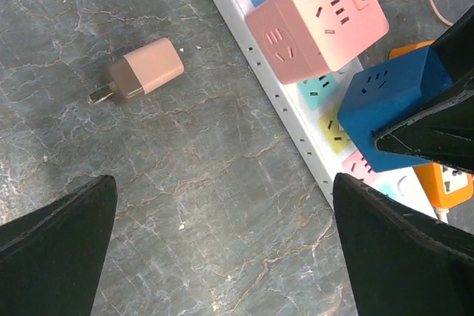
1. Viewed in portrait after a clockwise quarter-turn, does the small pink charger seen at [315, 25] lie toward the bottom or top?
bottom
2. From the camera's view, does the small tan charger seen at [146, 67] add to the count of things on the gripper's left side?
yes
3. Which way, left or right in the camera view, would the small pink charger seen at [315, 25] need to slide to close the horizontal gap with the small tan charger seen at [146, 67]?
left
